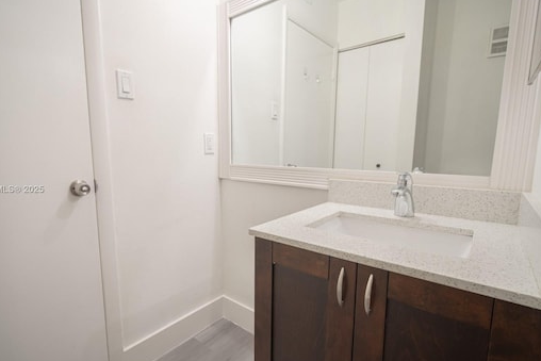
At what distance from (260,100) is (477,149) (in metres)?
1.11

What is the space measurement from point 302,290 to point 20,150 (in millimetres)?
1081

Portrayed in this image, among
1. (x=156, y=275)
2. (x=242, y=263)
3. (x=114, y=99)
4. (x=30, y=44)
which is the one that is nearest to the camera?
(x=30, y=44)

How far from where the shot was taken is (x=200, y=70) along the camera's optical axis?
1.56 meters

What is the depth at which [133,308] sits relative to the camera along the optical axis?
129 centimetres

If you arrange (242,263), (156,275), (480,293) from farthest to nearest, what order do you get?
(242,263) → (156,275) → (480,293)

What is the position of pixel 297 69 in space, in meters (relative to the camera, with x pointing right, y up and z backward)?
(0.15, 0.65, -1.67)

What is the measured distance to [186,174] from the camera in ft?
5.02

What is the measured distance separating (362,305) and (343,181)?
0.65 m

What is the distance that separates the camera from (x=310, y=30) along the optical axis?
157 cm

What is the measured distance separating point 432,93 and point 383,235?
0.59 metres

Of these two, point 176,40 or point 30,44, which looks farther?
point 176,40

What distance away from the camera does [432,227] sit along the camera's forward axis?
38.6 inches

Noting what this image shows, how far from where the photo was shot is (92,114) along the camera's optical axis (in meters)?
1.10

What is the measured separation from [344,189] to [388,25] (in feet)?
2.48

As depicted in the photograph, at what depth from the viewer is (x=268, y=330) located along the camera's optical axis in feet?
2.93

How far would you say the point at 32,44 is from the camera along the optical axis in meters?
0.93

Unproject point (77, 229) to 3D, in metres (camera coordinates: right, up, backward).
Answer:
(-0.81, -0.21, -1.08)

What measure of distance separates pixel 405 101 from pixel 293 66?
0.70 m

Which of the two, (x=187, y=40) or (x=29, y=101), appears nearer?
(x=29, y=101)

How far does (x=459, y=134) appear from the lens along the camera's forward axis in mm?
1089

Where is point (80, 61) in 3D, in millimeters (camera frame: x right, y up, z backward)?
(-761, 474, -1056)
